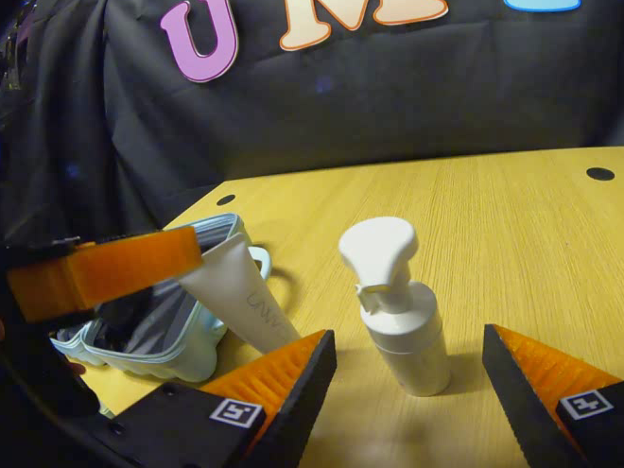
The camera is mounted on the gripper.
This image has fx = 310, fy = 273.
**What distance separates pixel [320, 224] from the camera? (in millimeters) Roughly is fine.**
About 551 millimetres

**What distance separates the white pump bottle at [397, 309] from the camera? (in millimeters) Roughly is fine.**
About 149 millimetres

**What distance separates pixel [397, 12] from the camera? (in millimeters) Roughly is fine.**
About 449 millimetres

